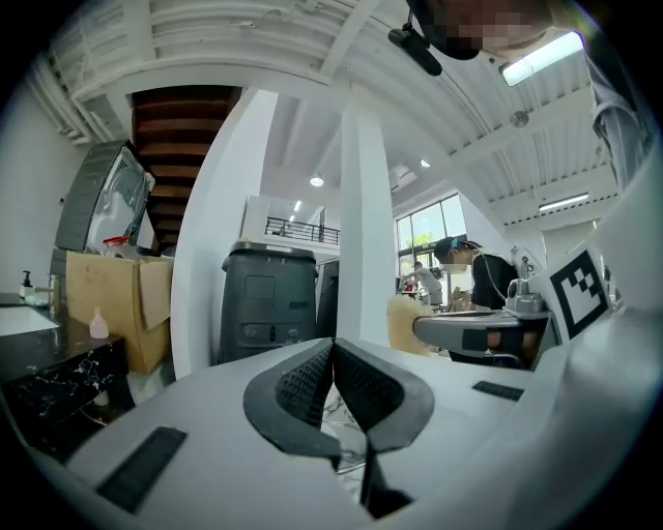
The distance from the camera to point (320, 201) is 5.30 m.
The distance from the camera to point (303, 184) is 4.61 m.
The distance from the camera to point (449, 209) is 5.04 m.
